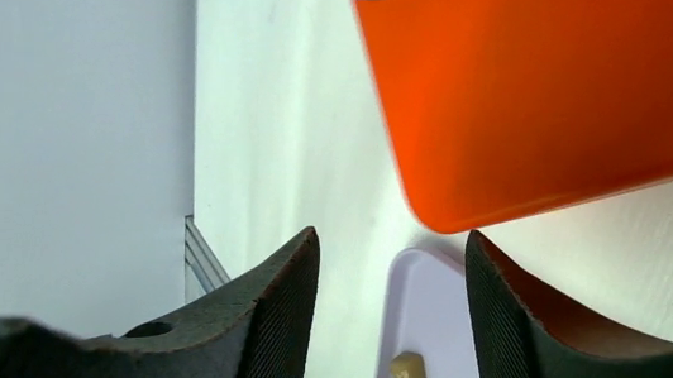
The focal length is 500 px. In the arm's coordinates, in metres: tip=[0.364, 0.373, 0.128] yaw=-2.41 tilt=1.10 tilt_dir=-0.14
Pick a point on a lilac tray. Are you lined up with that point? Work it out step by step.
Lilac tray: pixel (428, 321)
Spot straight below the gripper: (487, 225)
Error right in the image ≈ -0.102 m
Error up in the image ≈ -0.087 m
Image right, in the arm's axes = (cos(yaw), sin(yaw)) = (cos(-2.41), sin(-2.41)) = (-0.744, -0.668)
Image up, in the arm's axes = (-sin(yaw), cos(yaw)) = (0.668, -0.744)
Move = error right * image right + error up * image up = -0.102 * (-0.744, -0.668) + (-0.087) * (0.668, -0.744) = (0.018, 0.133) m
Target = tip + move = (0.364, 0.373) + (0.018, 0.133) = (0.382, 0.506) m
Distance to move = sqrt(0.018^2 + 0.133^2) = 0.134 m
Lined up (within 0.02 m)? 0.134 >= 0.02, so no
